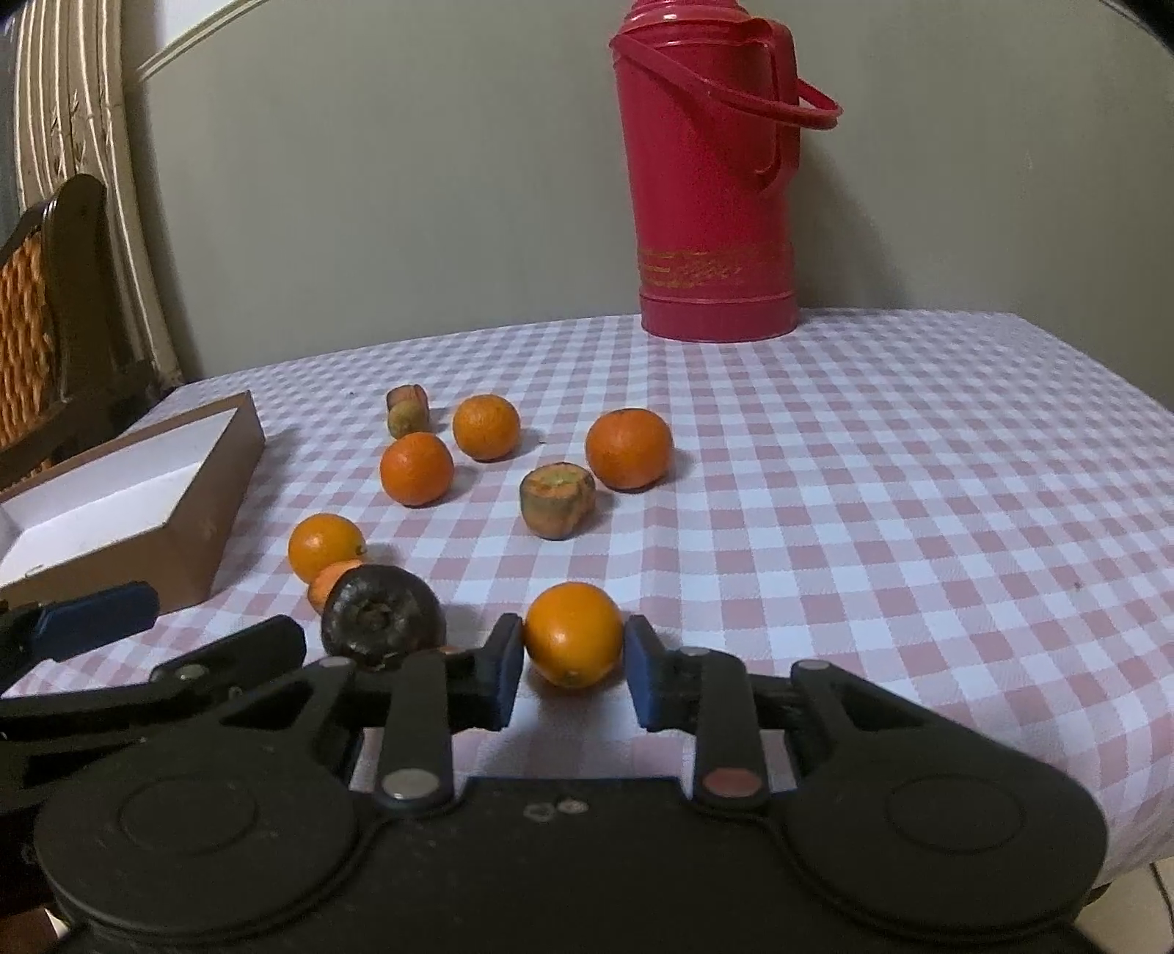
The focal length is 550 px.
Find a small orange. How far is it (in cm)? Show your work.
Position in the image: (417, 465)
Edges: (380, 481), (451, 457)
Apparent size = √((451 - 380)² + (481 - 457)²) = 75 px
Physical size ≈ 3.8 cm
Depth = focal length × physical size / apparent size = 550 × 3.8 / 75 = 27.9 cm
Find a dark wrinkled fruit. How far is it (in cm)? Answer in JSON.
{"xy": [381, 614], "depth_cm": 16.1}
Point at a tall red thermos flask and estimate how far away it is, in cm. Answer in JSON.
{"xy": [711, 87], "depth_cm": 28.9}
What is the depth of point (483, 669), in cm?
10.4
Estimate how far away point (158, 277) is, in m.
0.61
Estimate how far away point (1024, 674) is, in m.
0.13
